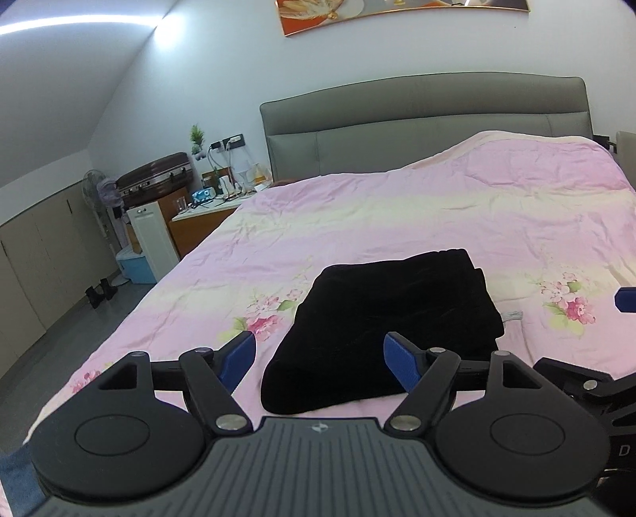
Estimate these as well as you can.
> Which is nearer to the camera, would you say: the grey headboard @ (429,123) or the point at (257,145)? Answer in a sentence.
The nearer to the camera, of the grey headboard @ (429,123) and the point at (257,145), is the grey headboard @ (429,123).
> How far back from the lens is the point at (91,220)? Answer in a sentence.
From the lens, the point at (91,220) is about 232.0 cm away.
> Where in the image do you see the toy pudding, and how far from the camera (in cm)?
I don't see any toy pudding in this image.
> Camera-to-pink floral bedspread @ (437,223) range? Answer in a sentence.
Judging by eye, the pink floral bedspread @ (437,223) is 76.9 cm from the camera.
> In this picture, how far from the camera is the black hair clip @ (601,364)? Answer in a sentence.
I'd need a view that shows the black hair clip, and this one doesn't.
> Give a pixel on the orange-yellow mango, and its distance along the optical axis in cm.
I don't see an orange-yellow mango.
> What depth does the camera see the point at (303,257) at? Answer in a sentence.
The depth of the point at (303,257) is 76.6 cm.
